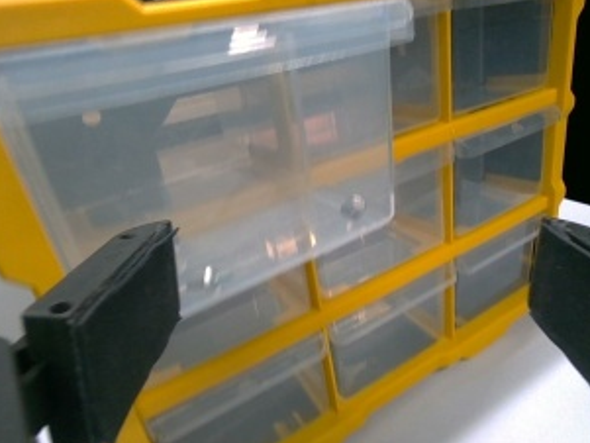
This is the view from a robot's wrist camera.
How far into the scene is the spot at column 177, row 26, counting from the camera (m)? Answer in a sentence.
The distance from the camera to the spot at column 177, row 26 is 0.179 metres.
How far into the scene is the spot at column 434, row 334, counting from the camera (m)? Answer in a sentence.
The distance from the camera to the spot at column 434, row 334 is 0.359 metres.
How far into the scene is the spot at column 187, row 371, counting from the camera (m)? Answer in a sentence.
The distance from the camera to the spot at column 187, row 371 is 0.244 metres.
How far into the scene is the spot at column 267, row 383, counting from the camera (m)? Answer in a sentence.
The distance from the camera to the spot at column 267, row 383 is 0.263 metres.
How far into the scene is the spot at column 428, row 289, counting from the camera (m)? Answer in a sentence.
The distance from the camera to the spot at column 428, row 289 is 0.316 metres.
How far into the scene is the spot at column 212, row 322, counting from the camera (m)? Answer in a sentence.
The distance from the camera to the spot at column 212, row 322 is 0.244 metres.
